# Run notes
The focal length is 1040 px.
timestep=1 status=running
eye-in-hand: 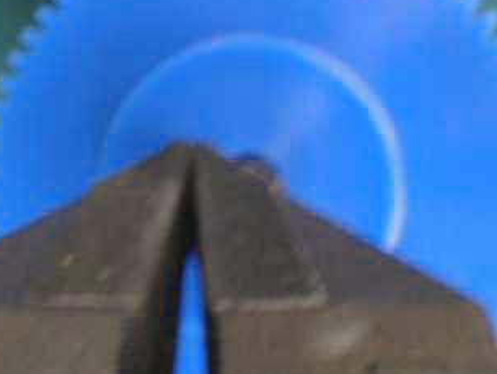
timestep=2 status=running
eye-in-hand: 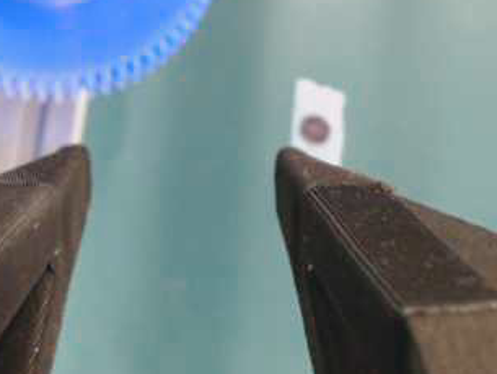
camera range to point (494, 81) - 37.8 cm
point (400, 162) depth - 36.0 cm
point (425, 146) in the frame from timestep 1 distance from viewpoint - 15.5 cm
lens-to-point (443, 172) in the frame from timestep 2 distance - 36.2 cm
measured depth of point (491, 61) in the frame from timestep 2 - 38.1 cm
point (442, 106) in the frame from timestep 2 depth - 37.1 cm
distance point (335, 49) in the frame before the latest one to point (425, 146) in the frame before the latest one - 2.2 cm
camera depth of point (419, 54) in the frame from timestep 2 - 37.6 cm
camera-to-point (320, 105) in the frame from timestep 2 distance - 36.1 cm
